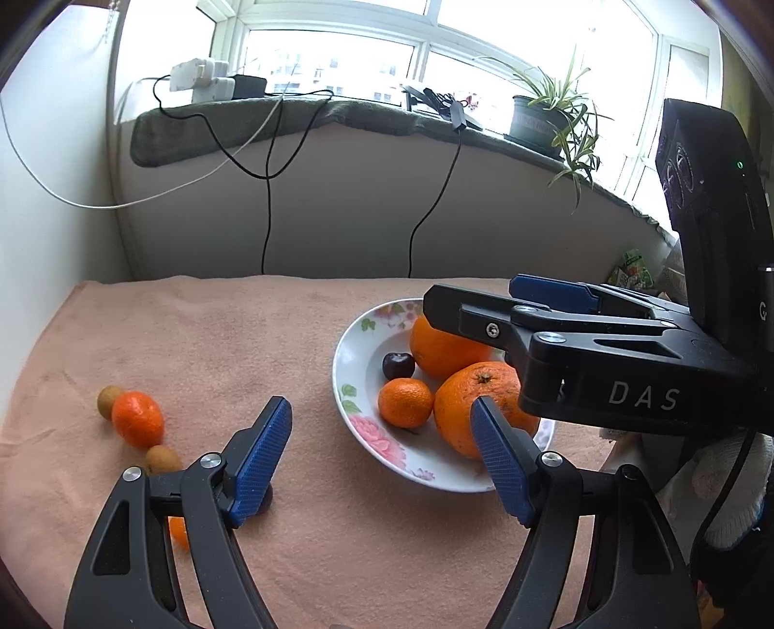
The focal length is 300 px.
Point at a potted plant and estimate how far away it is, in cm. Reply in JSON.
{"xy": [555, 105], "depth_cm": 34.3}
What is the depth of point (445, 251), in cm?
50.9
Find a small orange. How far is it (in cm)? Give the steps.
Pixel: (404, 398)
Edge pixels: (378, 403), (433, 403)
Apparent size = 433 - 378 = 55 px
True size ≈ 3.7 cm
Depth = focal length × true size / apparent size = 300 × 3.7 / 55 = 20.2 cm
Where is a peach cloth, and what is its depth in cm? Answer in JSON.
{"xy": [353, 545], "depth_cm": 13.8}
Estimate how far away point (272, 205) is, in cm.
38.2
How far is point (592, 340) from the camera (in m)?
0.062
